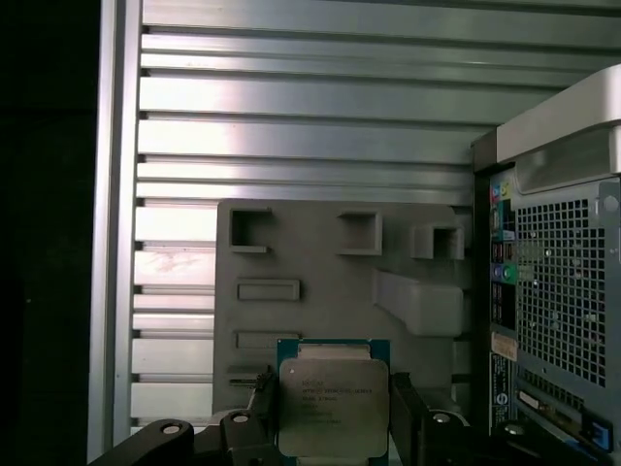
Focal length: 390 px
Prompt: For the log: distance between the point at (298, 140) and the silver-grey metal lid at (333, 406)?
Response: 260mm.

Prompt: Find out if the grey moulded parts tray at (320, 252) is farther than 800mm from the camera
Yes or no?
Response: No.

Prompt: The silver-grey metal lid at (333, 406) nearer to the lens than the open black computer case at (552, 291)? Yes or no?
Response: Yes.

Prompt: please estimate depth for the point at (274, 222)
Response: 349mm.

